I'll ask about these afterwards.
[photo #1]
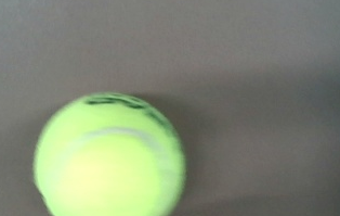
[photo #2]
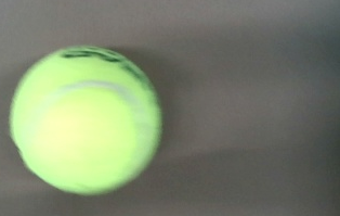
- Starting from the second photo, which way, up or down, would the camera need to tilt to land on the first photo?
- Up.
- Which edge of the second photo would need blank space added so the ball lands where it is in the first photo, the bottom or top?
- Top.
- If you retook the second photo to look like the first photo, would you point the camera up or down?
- Up.
